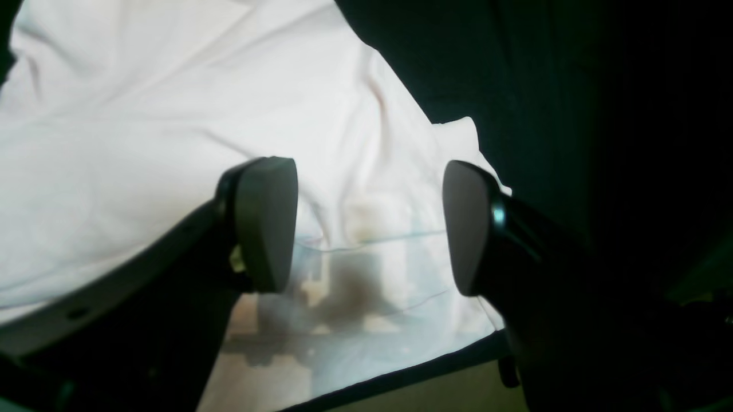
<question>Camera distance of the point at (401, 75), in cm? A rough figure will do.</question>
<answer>Around 22 centimeters.</answer>
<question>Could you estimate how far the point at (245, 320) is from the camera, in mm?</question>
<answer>Around 208 millimeters.</answer>
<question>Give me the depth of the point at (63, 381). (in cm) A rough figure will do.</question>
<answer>Around 4 centimeters.</answer>
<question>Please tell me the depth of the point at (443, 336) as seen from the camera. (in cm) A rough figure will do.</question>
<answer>Around 23 centimeters.</answer>
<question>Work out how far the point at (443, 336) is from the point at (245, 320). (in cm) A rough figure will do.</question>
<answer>Around 14 centimeters.</answer>
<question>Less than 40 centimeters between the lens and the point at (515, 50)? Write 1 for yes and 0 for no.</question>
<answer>1</answer>
